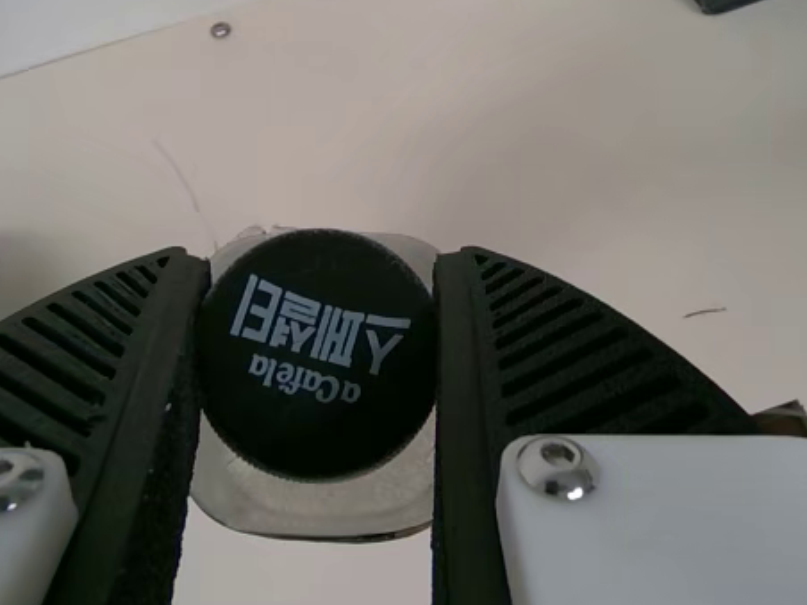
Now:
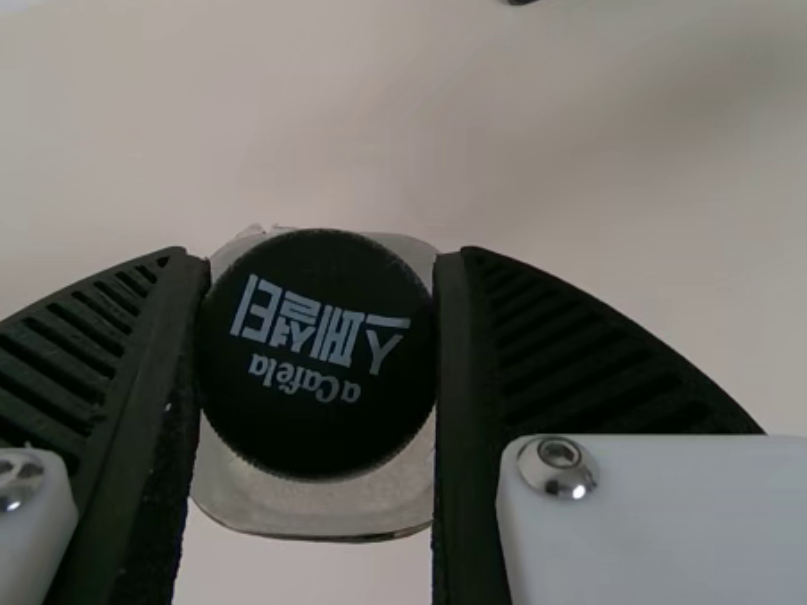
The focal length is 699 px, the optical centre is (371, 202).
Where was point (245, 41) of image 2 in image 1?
[452, 37]
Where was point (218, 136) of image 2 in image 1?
[428, 118]
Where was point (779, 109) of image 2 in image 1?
out of view
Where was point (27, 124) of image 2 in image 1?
[262, 98]
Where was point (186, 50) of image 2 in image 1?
[399, 42]
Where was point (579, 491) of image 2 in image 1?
on the gripper
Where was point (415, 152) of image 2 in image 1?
[610, 144]
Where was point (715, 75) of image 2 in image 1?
out of view
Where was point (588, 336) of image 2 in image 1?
on the gripper
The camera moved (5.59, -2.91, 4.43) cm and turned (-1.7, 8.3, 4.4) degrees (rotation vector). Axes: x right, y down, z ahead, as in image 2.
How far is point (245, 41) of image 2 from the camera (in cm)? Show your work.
In image 1: (452, 37)
Lens distortion: small
With the camera's turn undone = (452, 37) rotated by (1.7, -8.3, -4.4) degrees = (337, 14)
Parallax in x = 337 - 245 = 92 px
Pixels from centre = 337 - 371 = -34 px
Depth = (focal length * move right - pixels from centre * move ahead) / parallax = (699 * 5.59 - (-34) * 4.43) / 92 = (3907.41 - (-150.62)) / 92 = 4058.03 / 92 = 44.1 cm
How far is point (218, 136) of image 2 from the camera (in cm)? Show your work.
In image 1: (428, 118)
Lens distortion: small
With the camera's turn undone = (428, 118) rotated by (1.7, -8.3, -4.4) degrees = (319, 97)
Parallax in x = 319 - 218 = 101 px
Pixels from centre = 319 - 371 = -52 px
Depth = (focal length * move right - pixels from centre * move ahead) / parallax = (699 * 5.59 - (-52) * 4.43) / 101 = (3907.41 - (-230.36)) / 101 = 4137.77 / 101 = 41.0 cm
